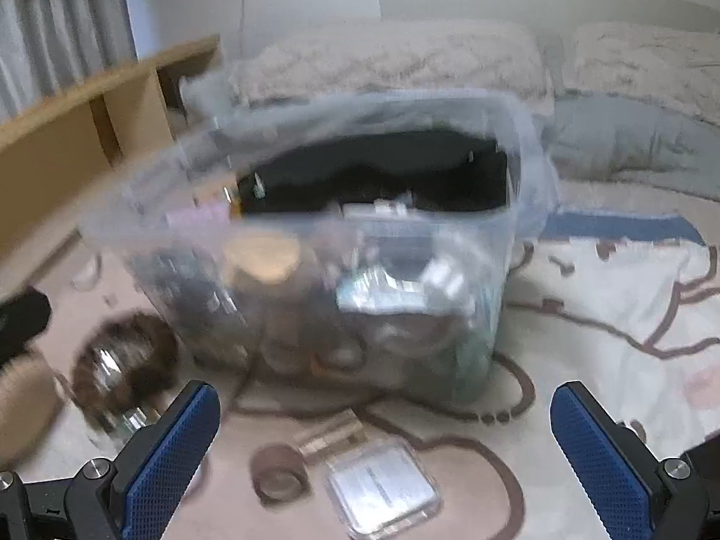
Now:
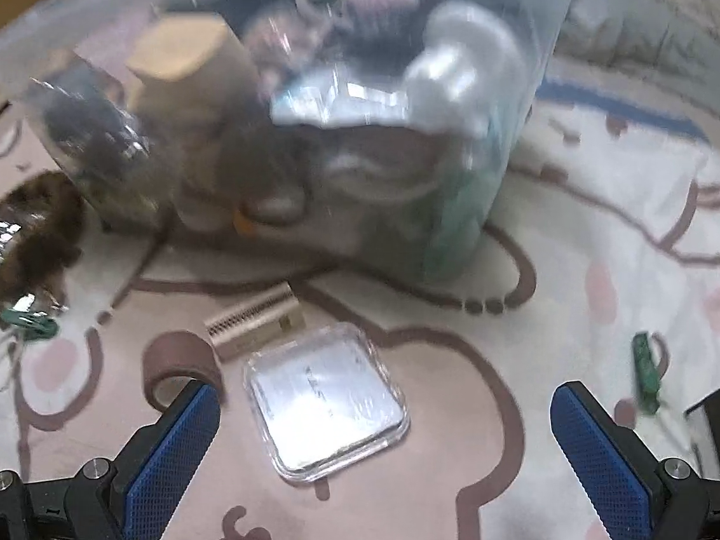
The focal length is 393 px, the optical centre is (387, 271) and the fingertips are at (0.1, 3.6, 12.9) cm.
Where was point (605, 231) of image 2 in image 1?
[594, 346]
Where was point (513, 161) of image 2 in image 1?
[516, 300]
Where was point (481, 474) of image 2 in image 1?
[493, 532]
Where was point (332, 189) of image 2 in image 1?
[381, 348]
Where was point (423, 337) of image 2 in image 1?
[451, 442]
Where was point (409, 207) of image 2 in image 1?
[435, 355]
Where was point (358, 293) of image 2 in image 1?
[404, 415]
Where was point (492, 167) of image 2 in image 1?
[487, 325]
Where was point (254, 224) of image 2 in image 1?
[325, 369]
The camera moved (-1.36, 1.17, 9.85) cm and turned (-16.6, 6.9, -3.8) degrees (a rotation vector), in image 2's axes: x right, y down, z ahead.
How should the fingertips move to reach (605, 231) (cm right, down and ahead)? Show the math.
Match in image 1: (594, 346)
Lens distortion: significant, but it mostly cancels in the depth
Without the rotation = (594, 346) rotated by (16.6, -6.9, 3.8) degrees = (533, 241)
Parallax in x = 533 − 605 = -72 px
Pixels from centre = 533 − 387 = 146 px
Depth = (focal length × move right − pixels from centre × move ahead) / parallax = (393 × (-1.36) − 146 × 9.85) / (-72) = (-534.48 − 1438.1) / (-72) = -1972.58 / (-72) = 27.4 cm
Right of the camera ≈ 17.1 cm
Down from the camera ≈ -3.2 cm
From the fingertips = (right, down, depth) − fingertips = (17.1, -3.2, 27.4) − (0.1, 3.6, 12.9) = (17.0, -6.8, 14.5) cm
Between the fingers? no
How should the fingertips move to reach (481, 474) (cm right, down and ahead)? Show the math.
Match in image 1: (493, 532)
Lens distortion: too large to triangulate
Depth ≈ 17.5 cm
Right of the camera ≈ 4.7 cm
Down from the camera ≈ 10.2 cm
From the fingertips = (right, down, depth) − fingertips = (4.7, 10.2, 17.5) − (0.1, 3.6, 12.9) = (4.6, 6.6, 4.6) cm
Between the fingers? no
